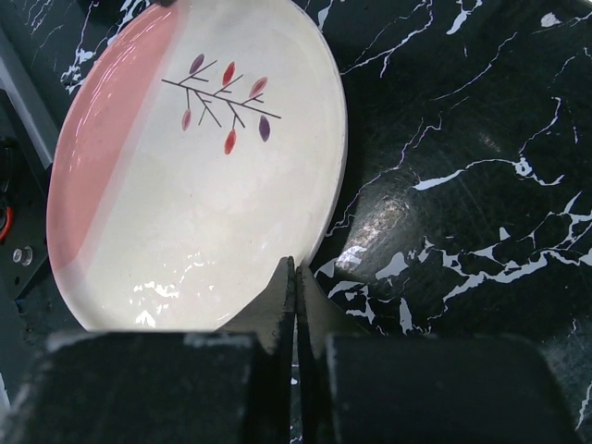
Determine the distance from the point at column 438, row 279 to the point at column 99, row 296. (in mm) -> Around 187 mm, point to point.
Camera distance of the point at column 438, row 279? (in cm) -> About 13.9 cm.
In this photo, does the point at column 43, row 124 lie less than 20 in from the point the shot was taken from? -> yes
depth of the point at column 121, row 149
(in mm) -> Somewhere near 227 mm.
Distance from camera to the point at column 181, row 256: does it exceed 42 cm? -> no
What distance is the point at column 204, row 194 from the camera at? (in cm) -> The point at column 204, row 194 sits about 19.0 cm away.
